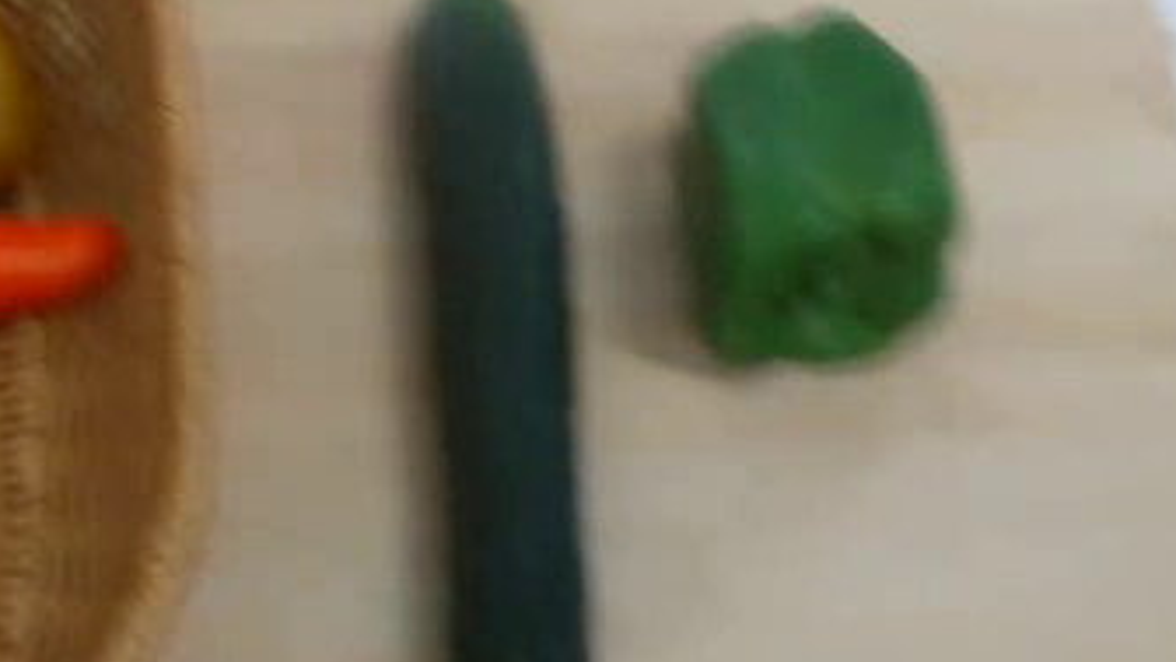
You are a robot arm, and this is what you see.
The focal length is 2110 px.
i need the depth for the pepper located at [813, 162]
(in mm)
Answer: About 534 mm.
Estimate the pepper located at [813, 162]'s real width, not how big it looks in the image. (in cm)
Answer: About 6.8 cm.
